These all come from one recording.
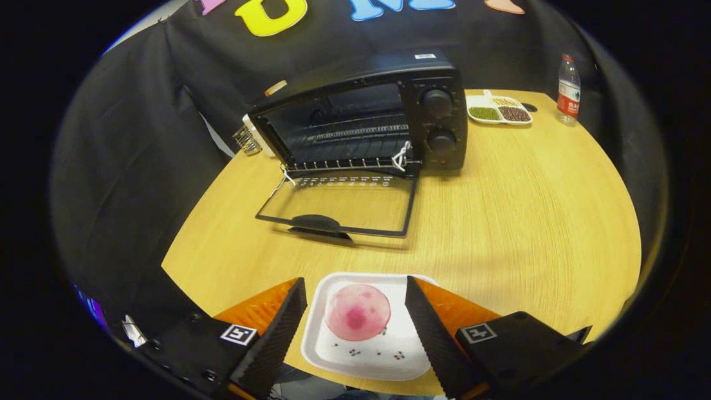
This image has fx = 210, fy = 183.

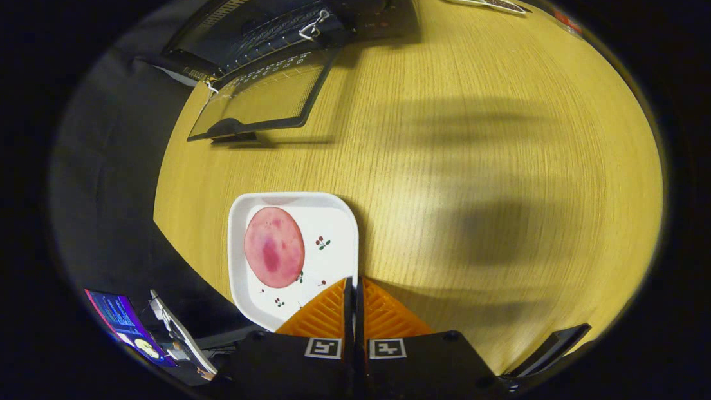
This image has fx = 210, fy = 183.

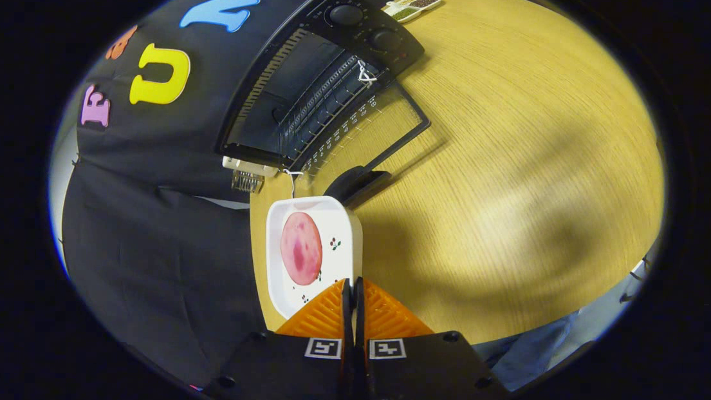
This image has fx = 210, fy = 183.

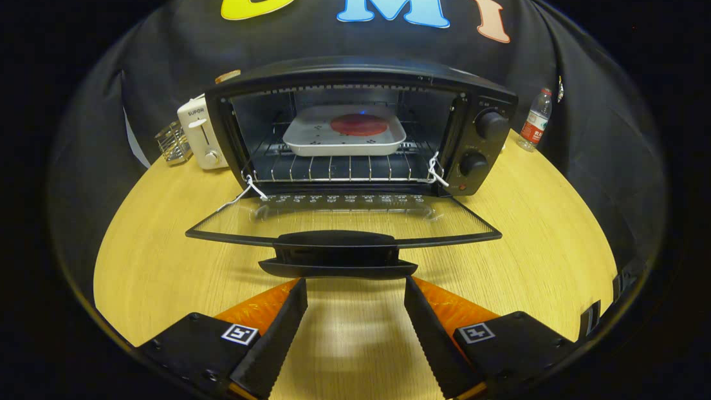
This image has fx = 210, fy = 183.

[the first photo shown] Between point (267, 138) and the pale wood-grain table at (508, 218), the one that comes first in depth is the pale wood-grain table at (508, 218).
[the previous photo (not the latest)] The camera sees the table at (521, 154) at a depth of 0.135 m.
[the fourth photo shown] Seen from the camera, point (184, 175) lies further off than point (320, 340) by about 0.155 m.
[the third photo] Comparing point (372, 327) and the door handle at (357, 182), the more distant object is the door handle at (357, 182).
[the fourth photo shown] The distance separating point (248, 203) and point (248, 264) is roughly 0.090 m.
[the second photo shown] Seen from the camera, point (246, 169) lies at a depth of 0.212 m.
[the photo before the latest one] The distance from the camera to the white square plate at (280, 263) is 0.224 m.
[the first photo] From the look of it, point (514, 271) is 0.166 m from the camera.
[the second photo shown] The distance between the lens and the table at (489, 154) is 0.116 m.
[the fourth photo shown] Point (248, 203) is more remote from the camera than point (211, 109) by 0.098 m.
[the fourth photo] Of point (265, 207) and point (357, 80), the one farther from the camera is point (265, 207).
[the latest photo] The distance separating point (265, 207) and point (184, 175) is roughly 0.230 m.
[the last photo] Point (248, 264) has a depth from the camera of 0.180 m.
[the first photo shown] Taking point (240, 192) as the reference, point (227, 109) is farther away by 0.316 m.
